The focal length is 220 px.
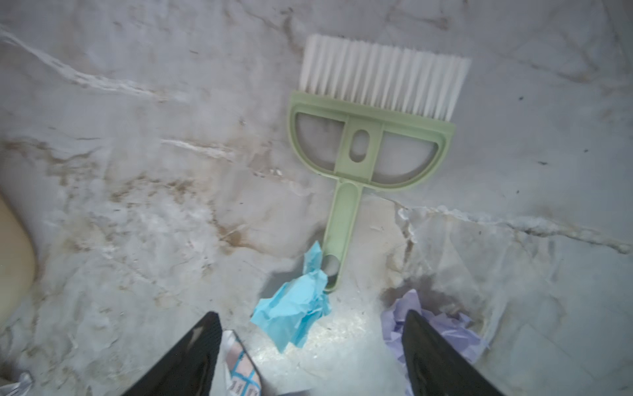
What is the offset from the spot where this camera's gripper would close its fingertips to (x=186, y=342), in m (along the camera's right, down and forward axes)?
(-0.041, -0.005, -0.020)

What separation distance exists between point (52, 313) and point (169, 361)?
289 millimetres

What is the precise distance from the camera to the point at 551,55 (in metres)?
0.13

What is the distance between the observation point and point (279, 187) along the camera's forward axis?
0.17 metres

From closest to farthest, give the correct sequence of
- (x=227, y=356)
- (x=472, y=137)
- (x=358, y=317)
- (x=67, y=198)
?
(x=472, y=137) < (x=358, y=317) < (x=227, y=356) < (x=67, y=198)

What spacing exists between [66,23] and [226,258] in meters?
0.24

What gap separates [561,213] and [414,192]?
8.7 cm

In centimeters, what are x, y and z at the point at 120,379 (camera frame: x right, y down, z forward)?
(-19.0, 17.1, 22.1)

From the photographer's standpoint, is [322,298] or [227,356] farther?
[227,356]

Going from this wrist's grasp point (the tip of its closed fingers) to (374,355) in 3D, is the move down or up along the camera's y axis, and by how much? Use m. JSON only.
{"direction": "down", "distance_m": 0.063}

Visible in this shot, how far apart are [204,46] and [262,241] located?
0.15m

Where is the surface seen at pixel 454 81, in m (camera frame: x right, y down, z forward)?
(0.092, -0.069, 0.143)

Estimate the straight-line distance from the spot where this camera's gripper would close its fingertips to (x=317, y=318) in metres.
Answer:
0.07

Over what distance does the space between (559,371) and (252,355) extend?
0.22 metres

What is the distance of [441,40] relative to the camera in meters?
0.14

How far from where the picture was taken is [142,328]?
0.688 feet

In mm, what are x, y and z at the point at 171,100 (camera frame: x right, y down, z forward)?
(-115, -74, 183)

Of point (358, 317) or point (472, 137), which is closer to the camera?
point (472, 137)

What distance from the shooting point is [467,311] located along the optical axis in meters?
0.15

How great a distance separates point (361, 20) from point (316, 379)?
25.5cm

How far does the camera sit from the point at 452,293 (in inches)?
6.09

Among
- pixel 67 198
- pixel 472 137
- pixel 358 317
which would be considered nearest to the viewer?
pixel 472 137

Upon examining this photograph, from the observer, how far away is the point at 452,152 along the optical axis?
0.15 metres

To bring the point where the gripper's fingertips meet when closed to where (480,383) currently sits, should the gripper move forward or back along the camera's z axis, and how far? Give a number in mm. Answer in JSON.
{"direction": "back", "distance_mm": 35}

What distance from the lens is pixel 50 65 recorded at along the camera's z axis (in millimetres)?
203

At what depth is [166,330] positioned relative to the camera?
8.05 inches

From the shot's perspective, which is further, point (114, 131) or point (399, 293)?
point (114, 131)
